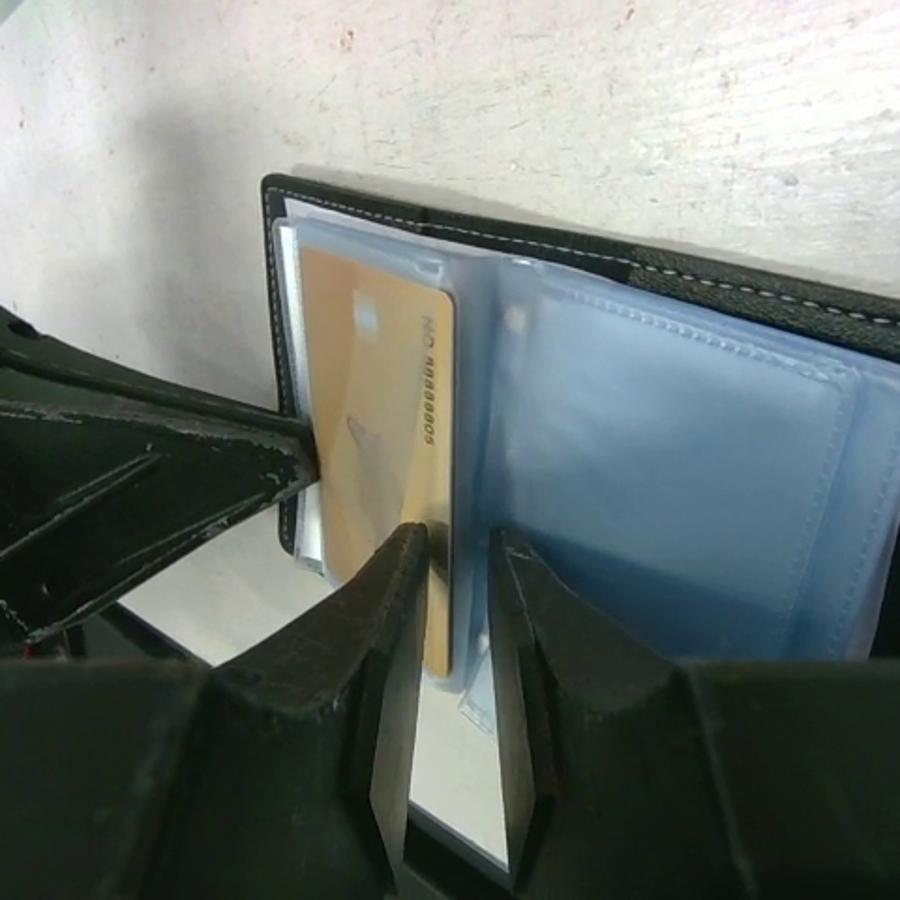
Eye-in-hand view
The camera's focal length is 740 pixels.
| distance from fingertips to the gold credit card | 0.045 meters. |
